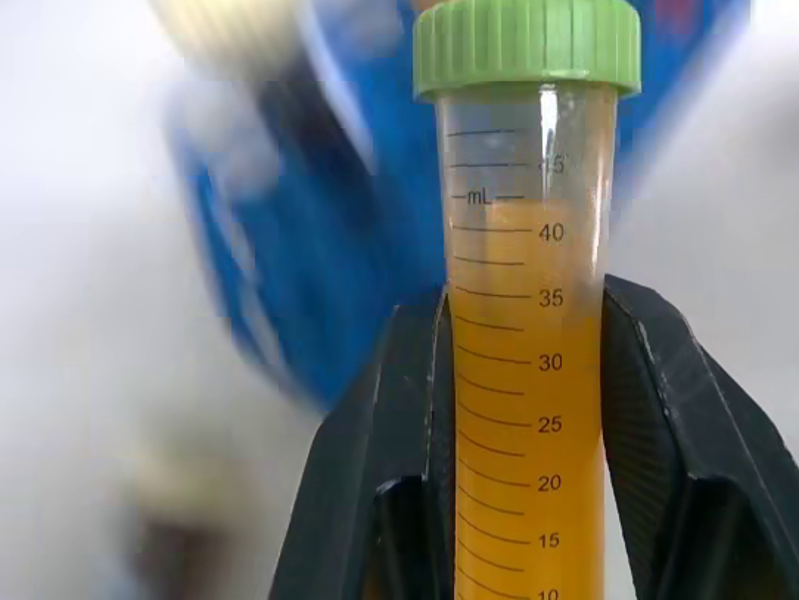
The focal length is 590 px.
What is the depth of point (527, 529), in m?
0.090
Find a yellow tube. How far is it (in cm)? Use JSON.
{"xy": [528, 335], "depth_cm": 8.4}
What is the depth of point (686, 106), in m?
0.211
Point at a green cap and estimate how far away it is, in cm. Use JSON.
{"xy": [528, 40], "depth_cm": 7.5}
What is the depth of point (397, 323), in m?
0.083
